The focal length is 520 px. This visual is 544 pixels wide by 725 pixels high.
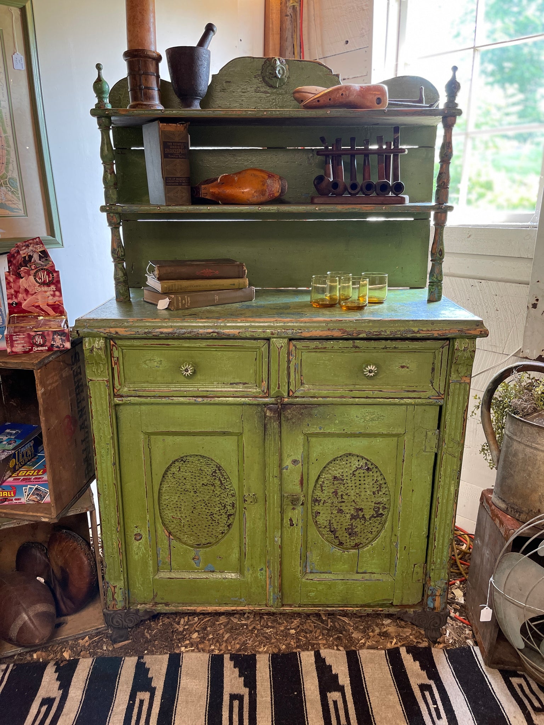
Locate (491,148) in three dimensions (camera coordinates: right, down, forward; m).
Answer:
(1.01, -0.99, 2.38)

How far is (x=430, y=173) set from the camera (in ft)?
7.05

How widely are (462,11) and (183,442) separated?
226cm

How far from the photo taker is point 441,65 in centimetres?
244

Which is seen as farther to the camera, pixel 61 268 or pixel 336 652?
pixel 61 268

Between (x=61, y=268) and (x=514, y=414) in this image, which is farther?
(x=61, y=268)

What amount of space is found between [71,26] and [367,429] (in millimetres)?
2023

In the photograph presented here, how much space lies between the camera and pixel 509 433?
1.80 meters

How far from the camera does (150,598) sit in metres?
1.93

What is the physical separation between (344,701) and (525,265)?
182 cm

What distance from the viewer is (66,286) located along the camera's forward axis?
2295 mm

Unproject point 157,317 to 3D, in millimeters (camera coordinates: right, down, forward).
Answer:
(-373, -147, 1684)

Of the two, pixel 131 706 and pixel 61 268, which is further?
pixel 61 268

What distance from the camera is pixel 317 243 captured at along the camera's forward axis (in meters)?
2.19

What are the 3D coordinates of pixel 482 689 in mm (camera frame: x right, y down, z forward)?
(710, 1104, 1743)

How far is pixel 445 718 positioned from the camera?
1.64m

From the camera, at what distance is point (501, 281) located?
2.29 meters

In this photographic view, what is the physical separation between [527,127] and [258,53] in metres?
1.36

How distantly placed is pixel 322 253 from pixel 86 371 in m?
1.08

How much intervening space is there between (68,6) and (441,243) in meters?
1.79

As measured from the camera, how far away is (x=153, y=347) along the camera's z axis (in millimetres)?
1691
